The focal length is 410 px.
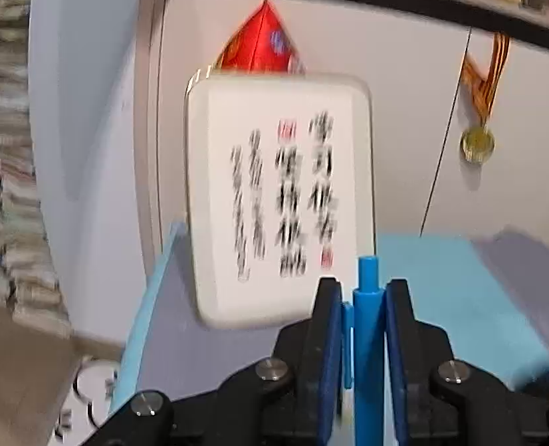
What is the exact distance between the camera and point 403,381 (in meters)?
0.08

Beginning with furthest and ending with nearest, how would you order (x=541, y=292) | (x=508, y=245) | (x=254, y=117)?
(x=508, y=245) → (x=541, y=292) → (x=254, y=117)

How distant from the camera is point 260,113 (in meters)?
0.38

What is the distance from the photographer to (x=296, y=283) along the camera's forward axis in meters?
0.40

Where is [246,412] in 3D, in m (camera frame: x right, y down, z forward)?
(-0.007, 0.035, 0.071)

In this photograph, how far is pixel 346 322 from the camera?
0.12 m

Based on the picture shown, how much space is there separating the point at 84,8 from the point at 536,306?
2.609ft

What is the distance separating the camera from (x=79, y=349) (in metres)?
0.94

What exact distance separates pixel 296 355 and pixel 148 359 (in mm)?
296

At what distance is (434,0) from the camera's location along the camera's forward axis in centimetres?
57.3

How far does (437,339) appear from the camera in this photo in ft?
0.30

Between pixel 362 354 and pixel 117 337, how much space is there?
91.3 centimetres

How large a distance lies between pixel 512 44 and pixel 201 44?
0.54 meters

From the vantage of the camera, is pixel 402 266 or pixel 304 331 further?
pixel 402 266

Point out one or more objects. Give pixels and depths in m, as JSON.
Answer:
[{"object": "blue pen", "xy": [367, 413], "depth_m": 0.116}]

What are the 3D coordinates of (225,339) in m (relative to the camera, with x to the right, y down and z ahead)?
(-0.050, 0.110, 0.377)

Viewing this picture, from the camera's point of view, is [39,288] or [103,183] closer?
[103,183]

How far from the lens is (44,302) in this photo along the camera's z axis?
962mm
